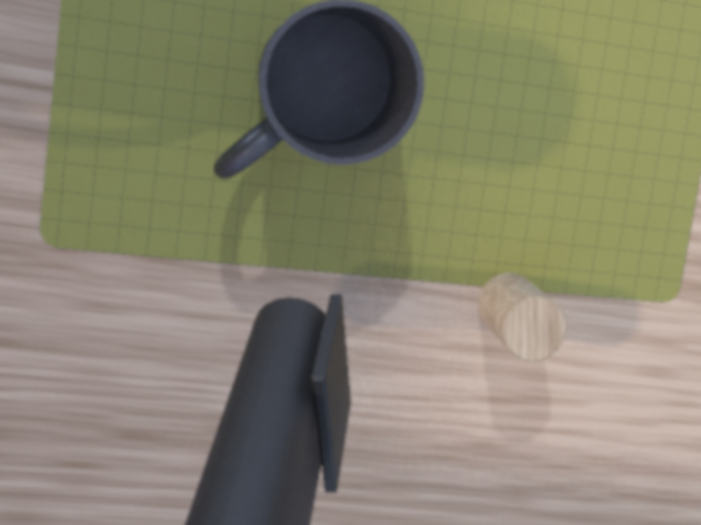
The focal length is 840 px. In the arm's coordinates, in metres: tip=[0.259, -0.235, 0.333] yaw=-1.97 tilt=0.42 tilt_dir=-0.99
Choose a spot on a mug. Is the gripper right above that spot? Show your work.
Mug: pixel (334, 87)
Going straight down, the gripper lands at: (362, 161)
Gap right in the picture: about -0.004 m
Gap up in the picture: about 0.031 m
Picture right, in the arm's axes = (cos(yaw), sin(yaw)) = (cos(-1.97), sin(-1.97)) = (-0.389, -0.921)
Picture up, in the arm's axes = (-sin(yaw), cos(yaw)) = (0.921, -0.389)
Move = gap right * picture right + gap up * picture up = -0.004 * (-0.389, -0.921) + 0.031 * (0.921, -0.389) = (0.030, -0.008) m
Target = tip + move = (0.259, -0.235) + (0.030, -0.008) = (0.289, -0.243) m
Distance to move = sqrt(0.030^2 + (-0.008)^2) = 0.031 m
Lined up (within 0.02 m)? 0.031 >= 0.02, so no
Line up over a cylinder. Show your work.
Cylinder: pixel (523, 317)
Going straight down, the gripper lands at: (362, 161)
Gap right in the picture: about 0.088 m
Gap up in the picture: about -0.090 m
Picture right, in the arm's axes = (cos(yaw), sin(yaw)) = (cos(-1.97), sin(-1.97)) = (-0.389, -0.921)
Picture up, in the arm's axes = (-sin(yaw), cos(yaw)) = (0.921, -0.389)
Move = gap right * picture right + gap up * picture up = 0.088 * (-0.389, -0.921) + (-0.090) * (0.921, -0.389) = (-0.117, -0.046) m
Target = tip + move = (0.259, -0.235) + (-0.117, -0.046) = (0.142, -0.281) m
Distance to move = sqrt((-0.117)^2 + (-0.046)^2) = 0.126 m
Lined up before the move (within 0.02 m)? 0.126 >= 0.02, so no
